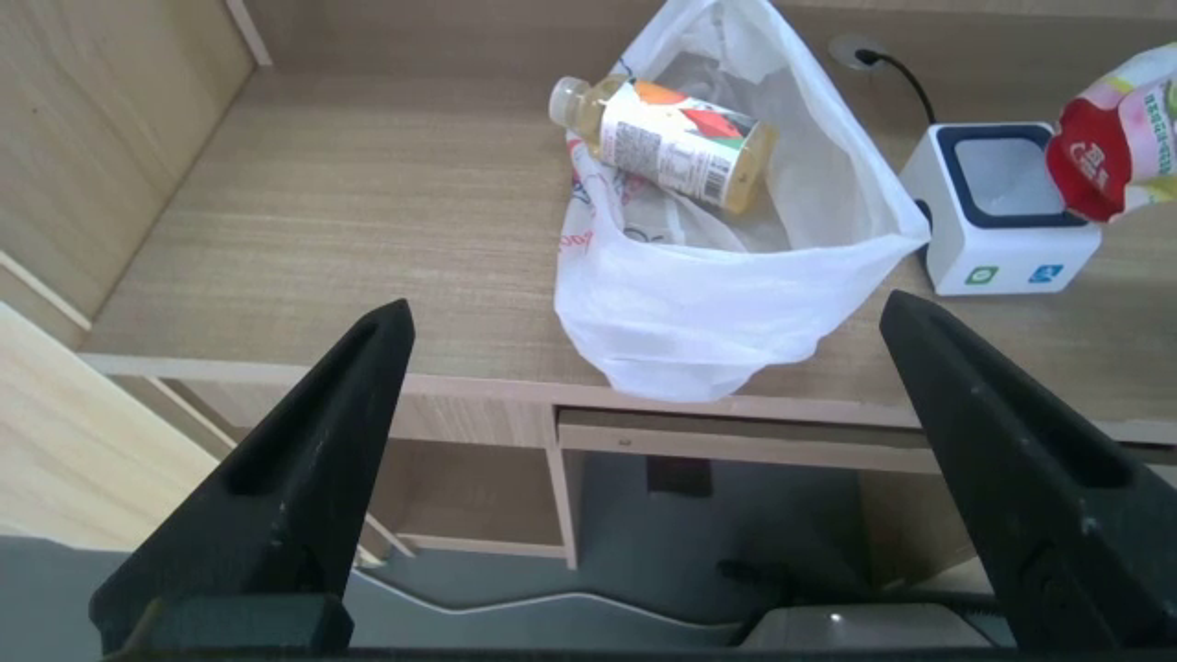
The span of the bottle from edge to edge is 6.6 centimeters.
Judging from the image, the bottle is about 17.0 centimeters long.
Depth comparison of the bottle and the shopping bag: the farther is the bottle.
